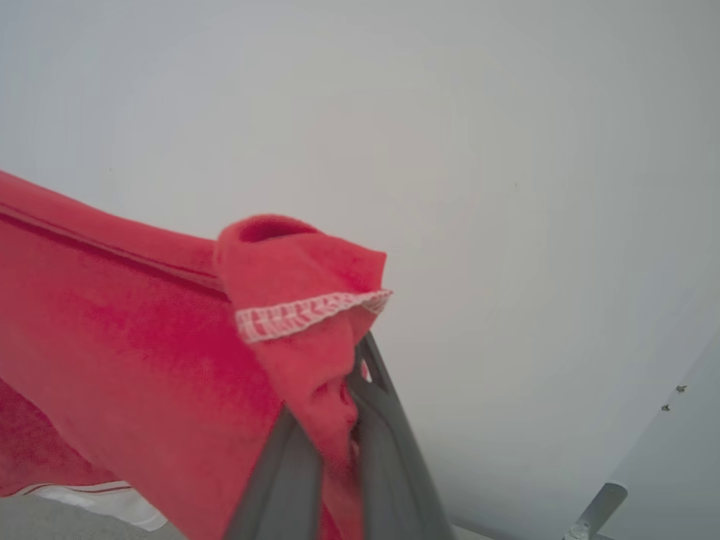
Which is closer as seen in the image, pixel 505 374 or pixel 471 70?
pixel 471 70

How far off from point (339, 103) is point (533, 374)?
415 millimetres

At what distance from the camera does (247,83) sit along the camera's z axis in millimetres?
426

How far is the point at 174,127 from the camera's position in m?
0.471

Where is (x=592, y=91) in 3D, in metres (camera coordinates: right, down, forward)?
(0.219, -0.169, 0.356)

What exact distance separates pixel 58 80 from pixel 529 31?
603mm

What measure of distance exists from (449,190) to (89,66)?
0.505m

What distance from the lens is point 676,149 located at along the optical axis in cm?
35.6

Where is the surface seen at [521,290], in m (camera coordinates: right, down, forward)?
(0.189, 0.024, 0.446)

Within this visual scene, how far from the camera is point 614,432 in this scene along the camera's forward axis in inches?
20.08

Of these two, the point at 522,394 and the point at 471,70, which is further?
the point at 522,394

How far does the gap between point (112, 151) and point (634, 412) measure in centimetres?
79.7

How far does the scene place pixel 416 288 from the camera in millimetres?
475

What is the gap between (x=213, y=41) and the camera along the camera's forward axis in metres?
0.414

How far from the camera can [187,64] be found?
43.4 centimetres

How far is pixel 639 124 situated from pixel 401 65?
0.235 m

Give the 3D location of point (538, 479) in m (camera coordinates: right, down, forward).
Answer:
(0.269, 0.318, 0.570)

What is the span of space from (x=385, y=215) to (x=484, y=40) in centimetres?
20.0

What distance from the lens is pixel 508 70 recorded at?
1.194 ft

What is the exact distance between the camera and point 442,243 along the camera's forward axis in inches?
17.52
